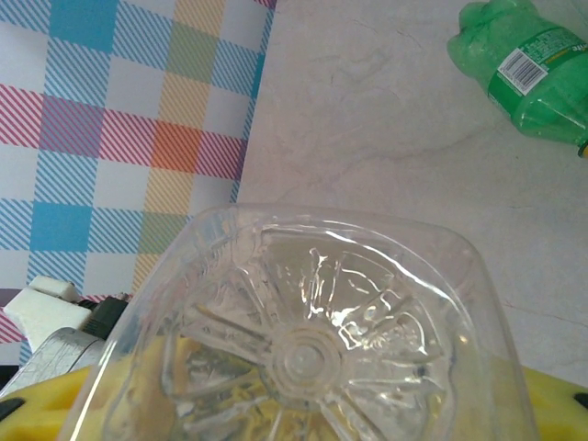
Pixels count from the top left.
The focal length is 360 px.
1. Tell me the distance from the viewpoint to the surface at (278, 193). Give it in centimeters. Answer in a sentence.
The camera is separated from the surface at (278, 193) by 59.6cm.
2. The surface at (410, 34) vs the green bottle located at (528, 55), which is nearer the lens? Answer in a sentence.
From the camera's viewpoint, the closer of the surface at (410, 34) and the green bottle located at (528, 55) is the green bottle located at (528, 55).
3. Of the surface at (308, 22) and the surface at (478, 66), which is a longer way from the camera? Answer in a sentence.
In this photo, of the surface at (308, 22) and the surface at (478, 66), the more distant one is the surface at (308, 22).
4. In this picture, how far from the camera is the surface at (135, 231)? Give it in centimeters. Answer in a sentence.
The surface at (135, 231) is at a depth of 69.2cm.
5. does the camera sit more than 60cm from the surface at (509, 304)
no
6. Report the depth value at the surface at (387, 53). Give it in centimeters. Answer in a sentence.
The depth of the surface at (387, 53) is 42.1cm.
